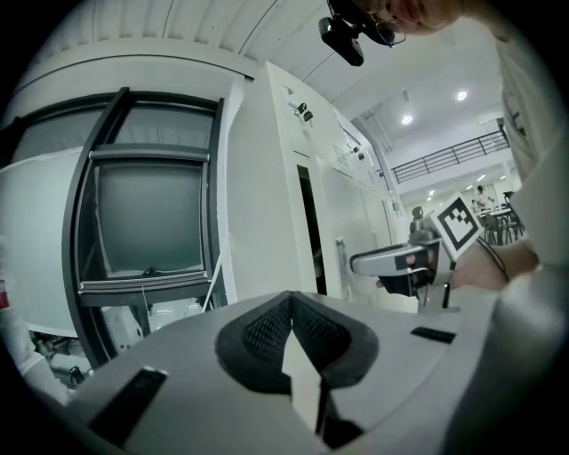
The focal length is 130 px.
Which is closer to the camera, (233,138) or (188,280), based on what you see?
(233,138)

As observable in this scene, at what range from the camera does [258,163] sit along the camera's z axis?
295 mm

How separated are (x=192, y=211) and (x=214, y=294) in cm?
55.1

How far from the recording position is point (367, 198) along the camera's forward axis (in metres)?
0.441

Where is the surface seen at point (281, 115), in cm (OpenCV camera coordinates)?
(-1.0, -24.4, 24.4)

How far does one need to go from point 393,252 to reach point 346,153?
40.3cm

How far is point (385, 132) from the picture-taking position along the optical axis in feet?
12.448

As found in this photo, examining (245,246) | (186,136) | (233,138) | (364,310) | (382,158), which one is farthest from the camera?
(382,158)

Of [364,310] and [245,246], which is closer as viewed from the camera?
[364,310]

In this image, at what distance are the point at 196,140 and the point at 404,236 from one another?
178.4 centimetres

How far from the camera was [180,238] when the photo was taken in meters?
0.733

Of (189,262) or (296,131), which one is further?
(189,262)

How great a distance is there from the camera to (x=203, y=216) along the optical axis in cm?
73.9

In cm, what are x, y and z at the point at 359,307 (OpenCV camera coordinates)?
(4.6, 5.0, 7.1)

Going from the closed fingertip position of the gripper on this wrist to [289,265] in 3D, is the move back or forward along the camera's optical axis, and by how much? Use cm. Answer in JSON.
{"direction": "forward", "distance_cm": 10.4}

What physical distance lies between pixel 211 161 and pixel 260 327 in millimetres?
998

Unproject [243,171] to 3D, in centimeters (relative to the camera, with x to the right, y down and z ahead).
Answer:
(-12.9, -16.8, 37.8)

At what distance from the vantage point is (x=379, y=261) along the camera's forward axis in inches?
6.05

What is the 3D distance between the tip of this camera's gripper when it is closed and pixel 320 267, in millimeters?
122

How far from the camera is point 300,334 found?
8.6 cm

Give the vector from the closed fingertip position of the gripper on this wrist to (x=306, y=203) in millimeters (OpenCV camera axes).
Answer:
(28, -96, 126)

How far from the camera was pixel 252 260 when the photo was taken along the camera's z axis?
33.8cm

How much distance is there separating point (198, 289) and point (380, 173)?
46.63 inches

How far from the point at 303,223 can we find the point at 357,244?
0.193 m

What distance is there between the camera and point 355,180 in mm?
400

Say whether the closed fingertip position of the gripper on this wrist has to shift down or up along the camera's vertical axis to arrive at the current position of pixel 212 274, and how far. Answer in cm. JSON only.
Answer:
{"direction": "down", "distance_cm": 21.3}

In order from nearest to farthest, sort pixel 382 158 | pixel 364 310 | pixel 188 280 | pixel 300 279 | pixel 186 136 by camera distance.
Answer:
pixel 364 310 < pixel 300 279 < pixel 188 280 < pixel 186 136 < pixel 382 158
